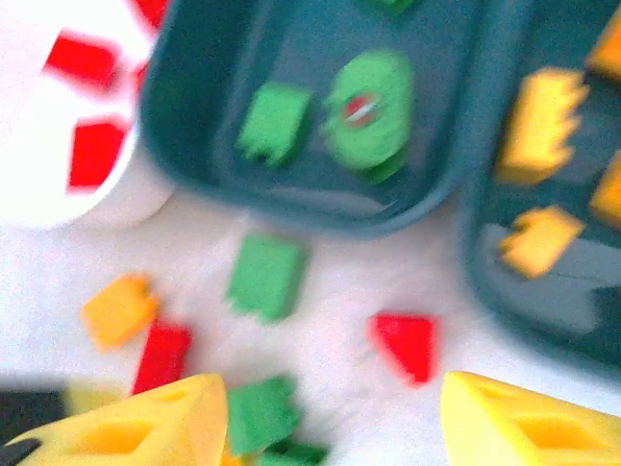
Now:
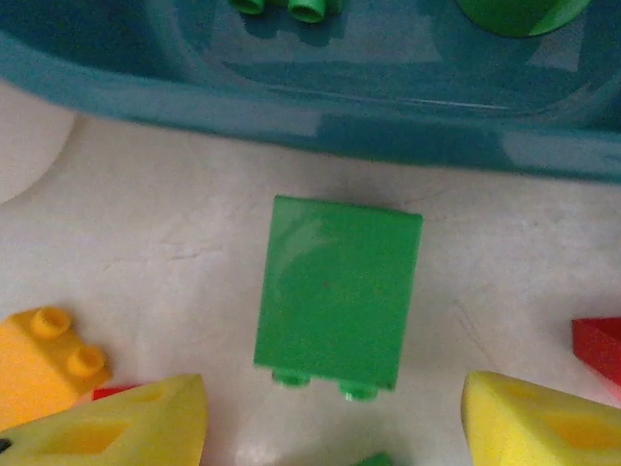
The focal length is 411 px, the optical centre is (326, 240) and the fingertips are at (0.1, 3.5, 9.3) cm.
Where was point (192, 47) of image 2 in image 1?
[227, 168]
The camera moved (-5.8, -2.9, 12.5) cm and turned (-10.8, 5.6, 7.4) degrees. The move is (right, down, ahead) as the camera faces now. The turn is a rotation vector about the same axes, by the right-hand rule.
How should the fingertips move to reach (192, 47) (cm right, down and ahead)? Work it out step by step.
Same point in image 1: (227, 168)
Lens distortion: small
Corrected for the turn = (227, 168) rotated by (10.8, -5.6, -7.4) degrees = (162, 98)
Shift in y = 98 - 47 = 51 px
Pixels from centre = 98 - 240 = -142 px
Depth = (focal length * move down - pixels from centre * move ahead) / shift = (411 * (-2.9) - (-142) * 12.5) / 51 = (-1191.9 - (-1775)) / 51 = 583.1 / 51 = 11.4 cm
Right of the camera = (x - centre x) * depth / focal length = (192 - 326) * 11.4 / 411 = -3.7 cm
Down from the camera = (y - centre y) * depth / focal length = (47 - 240) * 11.4 / 411 = -5.4 cm
Offset = (right, down, depth) - fingertips = (-3.7, -5.4, 11.4) - (0.1, 3.5, 9.3) = (-3.8, -8.9, 2.1) cm
Between the fingers? no
